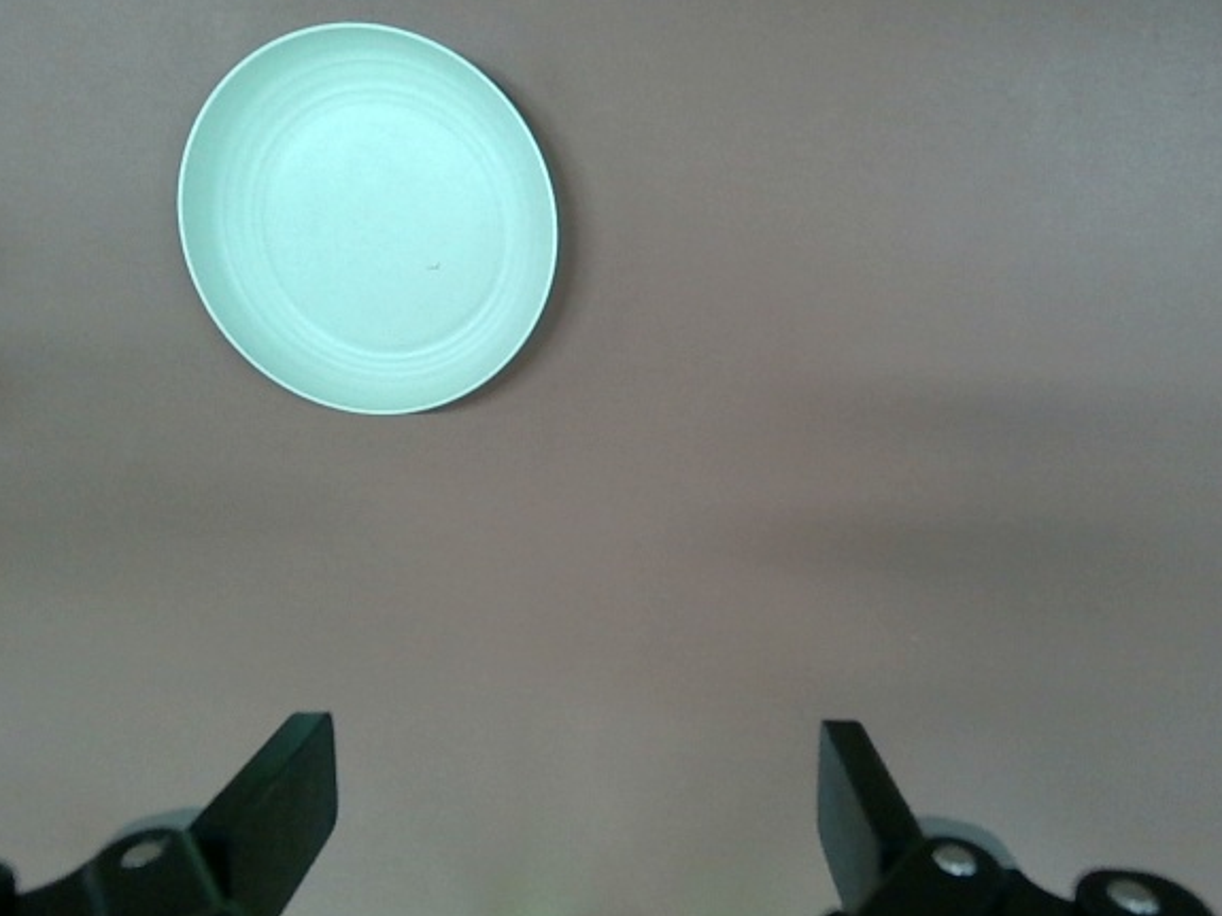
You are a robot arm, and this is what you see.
> Is the plate at pixel column 366, row 202 small enough across to fit a 30 centimetres opening?
Yes
